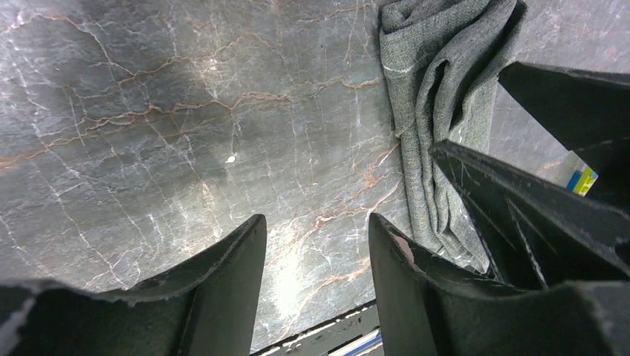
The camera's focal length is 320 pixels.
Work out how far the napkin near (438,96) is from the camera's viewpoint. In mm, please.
Roughly 197 mm.
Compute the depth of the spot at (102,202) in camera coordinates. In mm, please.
Looks like 133 mm.
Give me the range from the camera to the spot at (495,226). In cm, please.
That's 14.7 cm.
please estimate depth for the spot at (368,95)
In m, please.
Estimated at 0.192 m.
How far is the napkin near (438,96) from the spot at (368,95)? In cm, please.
Best guess: 4.5 cm.
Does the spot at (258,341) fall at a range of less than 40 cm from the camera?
Yes.
